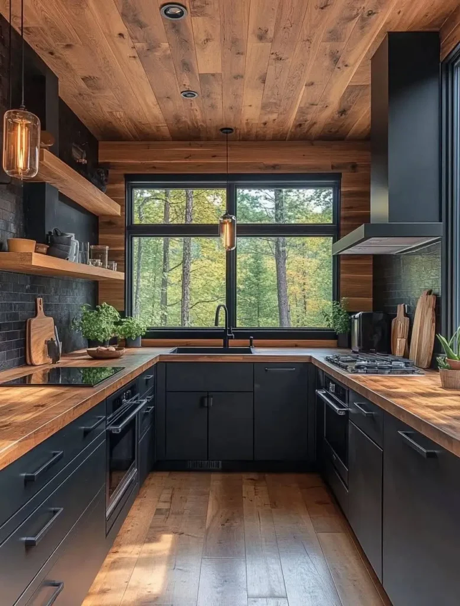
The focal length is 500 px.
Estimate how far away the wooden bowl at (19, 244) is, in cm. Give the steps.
Endpoints: (7, 244), (35, 245)
Physical span ~ 13.8 cm
Span in the image = sqrt((35 - 7)**2 + (245 - 244)**2) = 28 px
Distance from the camera = focal length * physical span / span in the image = 500 * 13.8 / 28 = 246.4 cm
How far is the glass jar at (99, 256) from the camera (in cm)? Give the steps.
Endpoints: (99, 244), (99, 266)
Physical span ~ 16.0 cm
Span in the image = 266 - 244 = 22 px
Distance from the camera = focal length * physical span / span in the image = 500 * 16.0 / 22 = 363.6 cm
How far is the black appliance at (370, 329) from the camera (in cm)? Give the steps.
Endpoints: (370, 311), (370, 352)
Physical span ~ 29.7 cm
Span in the image = 352 - 311 = 41 px
Distance from the camera = focal length * physical span / span in the image = 500 * 29.7 / 41 = 362.2 cm
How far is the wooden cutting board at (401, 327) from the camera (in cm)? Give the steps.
Endpoints: (402, 303), (399, 356)
Physical span ~ 36.6 cm
Span in the image = sqrt((402 - 399)**2 + (356 - 303)**2) = 53 px
Distance from the camera = focal length * physical span / span in the image = 500 * 36.6 / 53 = 345.3 cm
